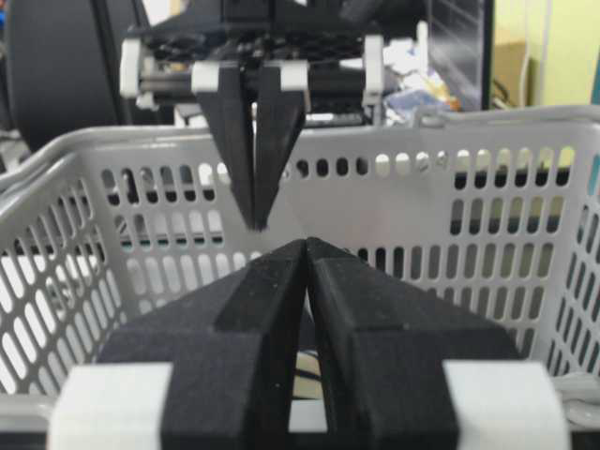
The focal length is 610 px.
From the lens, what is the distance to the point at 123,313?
1.455 feet

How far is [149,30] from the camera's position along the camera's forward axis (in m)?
0.296

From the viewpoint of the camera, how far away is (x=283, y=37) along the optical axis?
0.293 metres

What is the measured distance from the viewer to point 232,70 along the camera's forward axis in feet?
0.911

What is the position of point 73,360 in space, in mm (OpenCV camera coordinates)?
(-135, 77, 368)

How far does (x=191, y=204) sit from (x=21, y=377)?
0.159 m

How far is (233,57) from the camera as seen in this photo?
287 millimetres

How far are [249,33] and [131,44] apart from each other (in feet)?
0.193

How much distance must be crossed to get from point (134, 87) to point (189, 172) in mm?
111

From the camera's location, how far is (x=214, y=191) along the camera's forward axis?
1.354 ft

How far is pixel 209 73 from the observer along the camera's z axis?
278 millimetres

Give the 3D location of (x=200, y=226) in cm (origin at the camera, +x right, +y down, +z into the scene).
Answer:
(-6.5, -0.5, 41.0)

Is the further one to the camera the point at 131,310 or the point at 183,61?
the point at 131,310

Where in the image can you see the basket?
[422, 234]

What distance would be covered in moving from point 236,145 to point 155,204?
0.536 feet

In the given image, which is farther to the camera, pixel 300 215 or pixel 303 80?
pixel 300 215

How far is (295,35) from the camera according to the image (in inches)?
11.51
